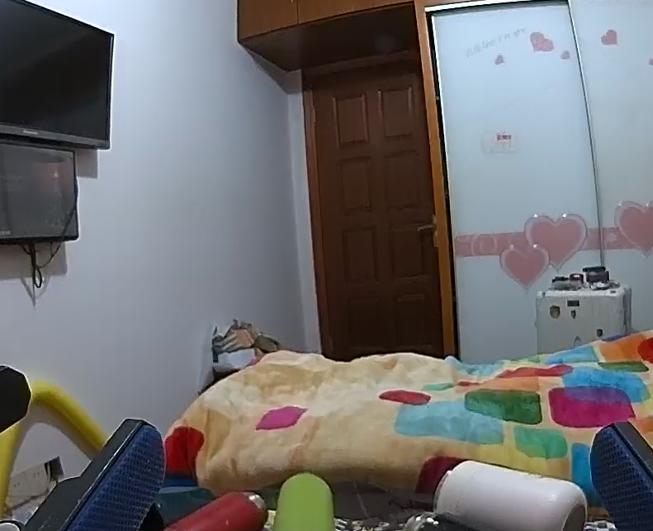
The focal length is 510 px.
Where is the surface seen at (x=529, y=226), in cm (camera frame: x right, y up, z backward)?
(91.8, 18.2, -219.2)

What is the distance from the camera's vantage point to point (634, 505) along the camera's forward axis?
0.08 metres

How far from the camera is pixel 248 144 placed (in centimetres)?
276.4

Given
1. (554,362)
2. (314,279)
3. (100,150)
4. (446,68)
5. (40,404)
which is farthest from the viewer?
(314,279)

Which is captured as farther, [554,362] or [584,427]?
[554,362]

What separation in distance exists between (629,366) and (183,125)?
6.561ft

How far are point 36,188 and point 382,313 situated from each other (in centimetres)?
219.7

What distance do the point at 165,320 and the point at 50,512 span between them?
80.65 inches

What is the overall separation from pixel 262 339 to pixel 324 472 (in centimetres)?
160.6

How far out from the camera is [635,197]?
77.86 inches

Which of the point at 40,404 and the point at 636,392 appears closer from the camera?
the point at 636,392

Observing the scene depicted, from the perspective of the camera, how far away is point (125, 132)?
6.067ft

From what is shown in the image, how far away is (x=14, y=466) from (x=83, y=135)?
1.07m

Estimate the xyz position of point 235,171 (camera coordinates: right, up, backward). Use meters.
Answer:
(-0.479, 0.492, -2.623)

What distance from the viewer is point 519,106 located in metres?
2.17

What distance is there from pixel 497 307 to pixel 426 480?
1.69 meters

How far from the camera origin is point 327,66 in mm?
3162

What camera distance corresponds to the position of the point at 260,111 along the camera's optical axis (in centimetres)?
289.9

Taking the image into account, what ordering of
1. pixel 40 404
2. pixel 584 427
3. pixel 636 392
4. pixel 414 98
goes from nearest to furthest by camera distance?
pixel 584 427 < pixel 636 392 < pixel 40 404 < pixel 414 98

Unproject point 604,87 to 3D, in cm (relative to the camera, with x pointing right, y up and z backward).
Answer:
(125.5, 83.8, -199.5)

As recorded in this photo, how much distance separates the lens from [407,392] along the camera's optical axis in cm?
96.9

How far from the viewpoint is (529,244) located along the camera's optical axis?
7.201ft
